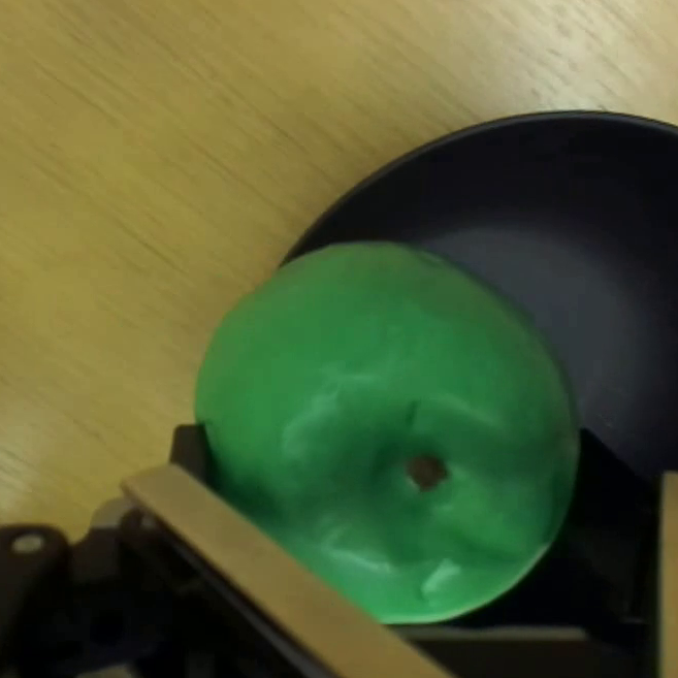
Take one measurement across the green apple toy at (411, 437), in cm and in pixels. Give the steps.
True size ≈ 7.1 cm
Opposite edges: (242, 299), (546, 547)
Size in pixels = √((546 − 242)² + (547 − 299)²) = 392 px
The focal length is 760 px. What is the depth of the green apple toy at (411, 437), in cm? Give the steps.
Distance from the camera = focal length × true size ÷ size in pixels = 760 × 7.1 ÷ 392 = 13.8 cm
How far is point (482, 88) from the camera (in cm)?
24.8
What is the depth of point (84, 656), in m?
0.112
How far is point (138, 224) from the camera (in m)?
0.270
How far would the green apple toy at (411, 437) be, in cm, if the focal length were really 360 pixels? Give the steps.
Distance from the camera = focal length × true size ÷ size in pixels = 360 × 7.1 ÷ 392 = 6.5 cm
